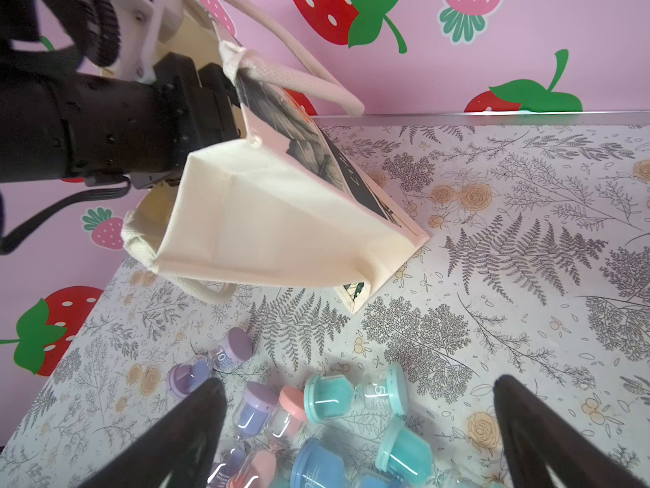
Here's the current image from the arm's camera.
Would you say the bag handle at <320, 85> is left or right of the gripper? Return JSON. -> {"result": "left"}
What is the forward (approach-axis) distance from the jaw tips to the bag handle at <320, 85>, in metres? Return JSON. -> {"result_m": 0.148}
